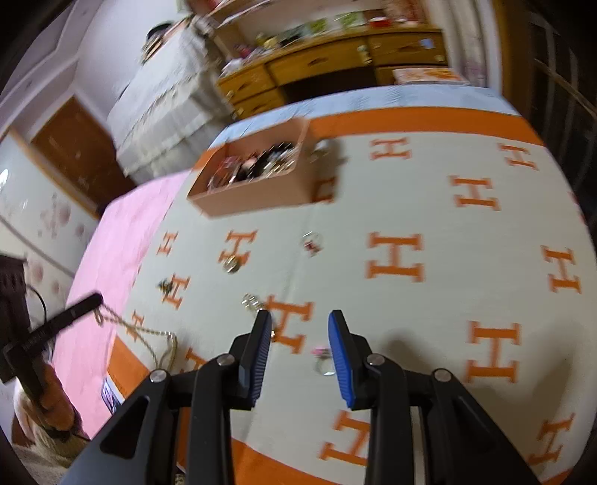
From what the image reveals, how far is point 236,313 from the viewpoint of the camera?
21.4 centimetres

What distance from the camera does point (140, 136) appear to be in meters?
1.305

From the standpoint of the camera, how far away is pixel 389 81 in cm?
73.2

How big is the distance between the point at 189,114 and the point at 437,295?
1497mm

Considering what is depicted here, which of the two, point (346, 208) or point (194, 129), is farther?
point (194, 129)

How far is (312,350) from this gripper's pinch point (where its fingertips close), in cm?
5.3

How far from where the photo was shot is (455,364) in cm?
11.8

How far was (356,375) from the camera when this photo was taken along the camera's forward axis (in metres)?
0.072

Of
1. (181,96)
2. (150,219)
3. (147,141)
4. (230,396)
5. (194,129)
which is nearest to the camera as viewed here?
(230,396)

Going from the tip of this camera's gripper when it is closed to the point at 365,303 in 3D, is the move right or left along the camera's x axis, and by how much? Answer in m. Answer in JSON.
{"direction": "right", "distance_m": 0.050}

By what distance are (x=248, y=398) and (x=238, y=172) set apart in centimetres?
30.4

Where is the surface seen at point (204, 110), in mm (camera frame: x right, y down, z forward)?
(-560, -866, 1057)

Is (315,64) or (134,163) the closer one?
(315,64)

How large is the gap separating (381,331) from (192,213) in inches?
13.11

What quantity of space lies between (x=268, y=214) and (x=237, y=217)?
49 millimetres

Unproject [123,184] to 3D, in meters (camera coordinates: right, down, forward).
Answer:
(-2.478, -1.028, 2.386)

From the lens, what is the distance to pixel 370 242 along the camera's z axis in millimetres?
192

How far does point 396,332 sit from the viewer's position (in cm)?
14.8

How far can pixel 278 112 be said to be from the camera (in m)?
0.435

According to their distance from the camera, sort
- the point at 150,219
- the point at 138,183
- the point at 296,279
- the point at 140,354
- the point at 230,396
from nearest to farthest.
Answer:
the point at 230,396, the point at 296,279, the point at 140,354, the point at 150,219, the point at 138,183

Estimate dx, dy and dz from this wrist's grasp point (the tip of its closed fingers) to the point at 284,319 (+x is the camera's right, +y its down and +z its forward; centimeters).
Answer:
(-1.4, 1.7, 6.1)

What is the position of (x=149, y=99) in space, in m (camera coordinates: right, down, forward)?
(-1.085, -1.142, 1.088)

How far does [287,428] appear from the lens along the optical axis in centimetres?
14.1

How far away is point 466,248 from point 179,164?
1845 mm

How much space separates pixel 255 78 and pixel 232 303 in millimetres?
1176

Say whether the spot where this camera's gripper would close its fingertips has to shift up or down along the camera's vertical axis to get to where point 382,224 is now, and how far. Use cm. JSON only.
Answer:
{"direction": "up", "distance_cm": 6.6}

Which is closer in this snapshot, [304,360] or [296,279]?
[304,360]
